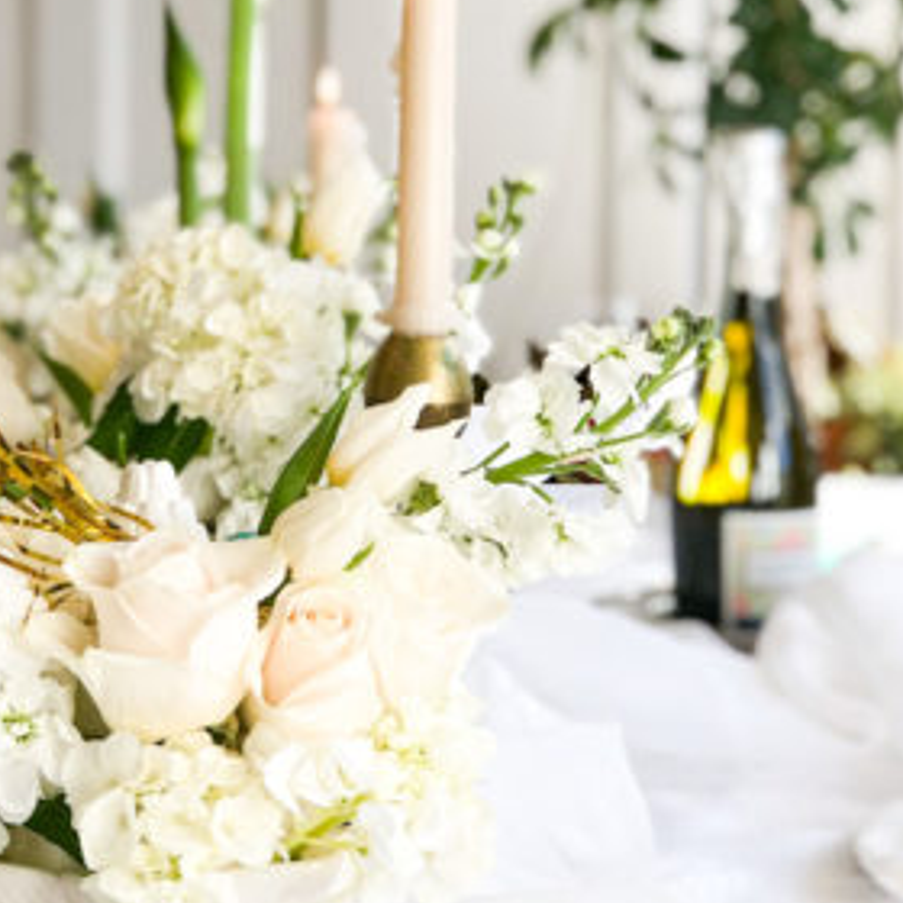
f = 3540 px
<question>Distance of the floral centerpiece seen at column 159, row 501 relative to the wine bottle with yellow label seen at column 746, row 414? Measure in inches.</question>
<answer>39.6</answer>
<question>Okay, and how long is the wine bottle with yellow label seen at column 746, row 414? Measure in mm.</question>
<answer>308</answer>
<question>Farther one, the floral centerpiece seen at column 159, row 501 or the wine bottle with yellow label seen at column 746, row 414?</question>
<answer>wine bottle with yellow label</answer>
